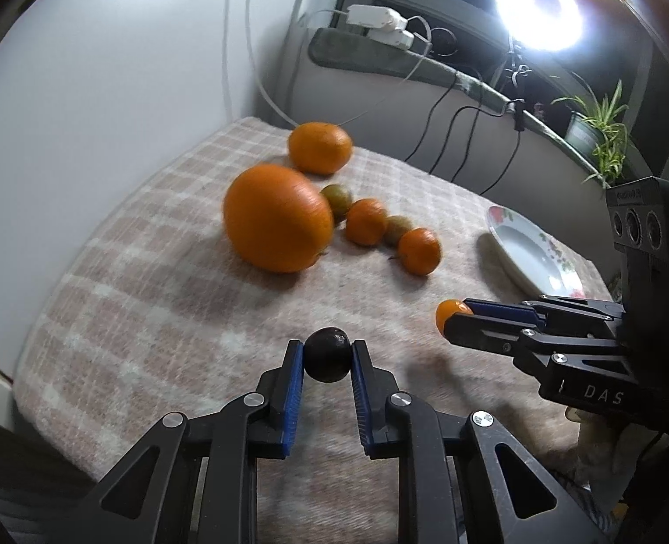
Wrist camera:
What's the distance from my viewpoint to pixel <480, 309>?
Seen from the camera, pixel <480, 309> lies at a depth of 15.3 centimeters.
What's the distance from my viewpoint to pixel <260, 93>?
Seen from the camera, pixel <260, 93> lies at a depth of 40.9 centimeters.
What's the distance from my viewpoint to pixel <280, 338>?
Seen from the camera, pixel <280, 338> lies at a depth of 14.5 centimeters.
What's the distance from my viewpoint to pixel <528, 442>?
Seen from the camera, pixel <528, 442> lies at a depth of 12.4 centimeters.
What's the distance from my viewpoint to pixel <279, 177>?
Seen from the camera, pixel <279, 177> lies at a depth of 15.2 centimeters.
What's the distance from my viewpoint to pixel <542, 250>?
Seen from the camera, pixel <542, 250> lies at a depth of 30.1 centimeters.
